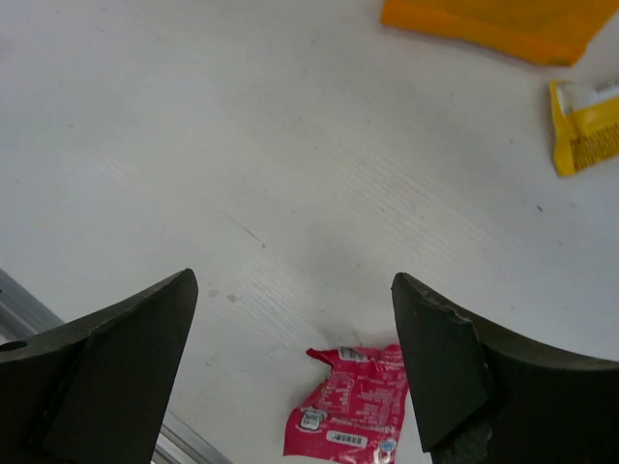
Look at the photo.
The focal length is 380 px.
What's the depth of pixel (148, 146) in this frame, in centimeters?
29.5
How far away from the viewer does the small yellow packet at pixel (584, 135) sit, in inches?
9.7
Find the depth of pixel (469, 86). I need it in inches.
10.5
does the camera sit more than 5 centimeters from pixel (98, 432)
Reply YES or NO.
YES
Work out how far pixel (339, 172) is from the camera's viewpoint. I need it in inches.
11.0
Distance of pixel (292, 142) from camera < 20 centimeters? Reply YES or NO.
NO
